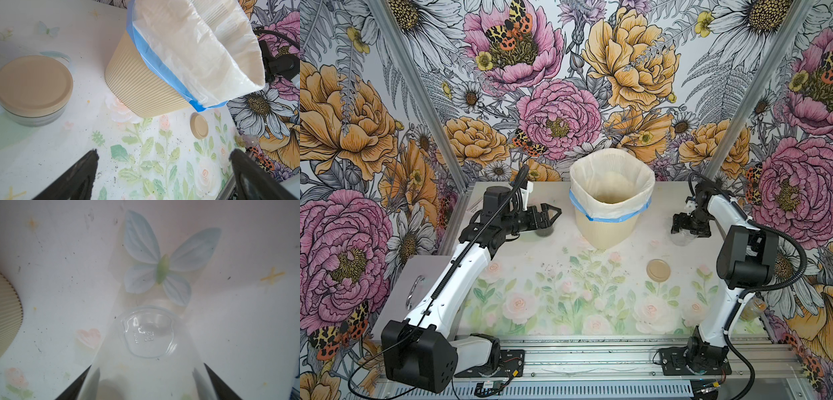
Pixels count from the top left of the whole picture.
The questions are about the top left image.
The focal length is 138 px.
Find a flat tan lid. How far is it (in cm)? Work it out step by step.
Position in the image: (33, 89)
Edges: (33, 55), (33, 117)
Size in the image = 117 − 55 = 62 px
True size ≈ 8.2 cm
Depth = focal length × true size ÷ size in the image = 138 × 8.2 ÷ 62 = 18.3 cm
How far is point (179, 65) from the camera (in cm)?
19.7
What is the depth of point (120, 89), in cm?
34.4
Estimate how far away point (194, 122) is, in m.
0.511
